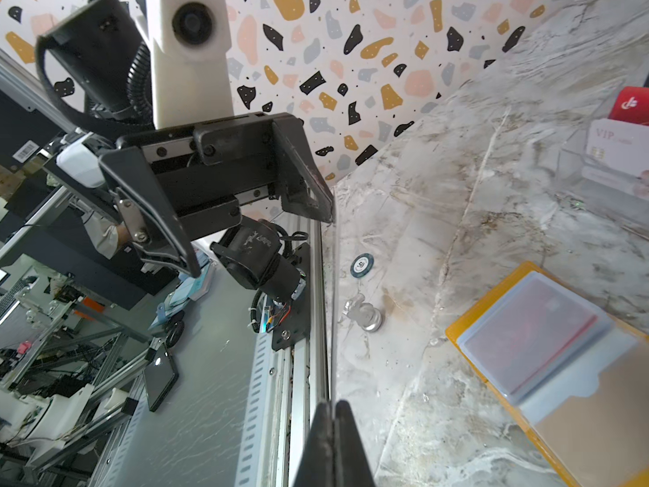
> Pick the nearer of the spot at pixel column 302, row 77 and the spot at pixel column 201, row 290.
the spot at pixel column 302, row 77
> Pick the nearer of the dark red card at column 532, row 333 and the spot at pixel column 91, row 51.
the spot at pixel column 91, row 51
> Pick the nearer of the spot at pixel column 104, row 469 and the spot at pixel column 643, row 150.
the spot at pixel column 643, row 150
